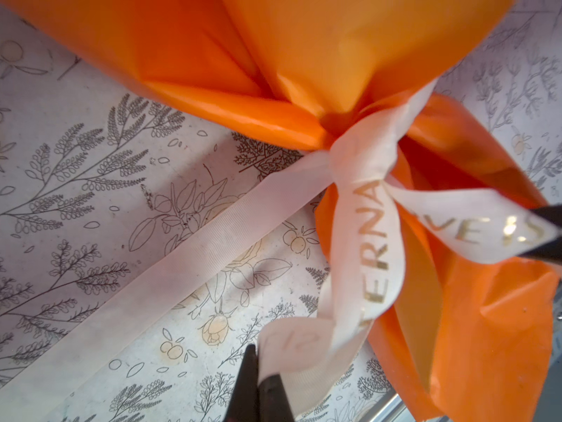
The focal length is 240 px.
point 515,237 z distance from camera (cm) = 8
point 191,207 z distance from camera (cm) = 13
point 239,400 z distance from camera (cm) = 6
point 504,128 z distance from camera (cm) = 21
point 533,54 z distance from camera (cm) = 21
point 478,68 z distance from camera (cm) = 20
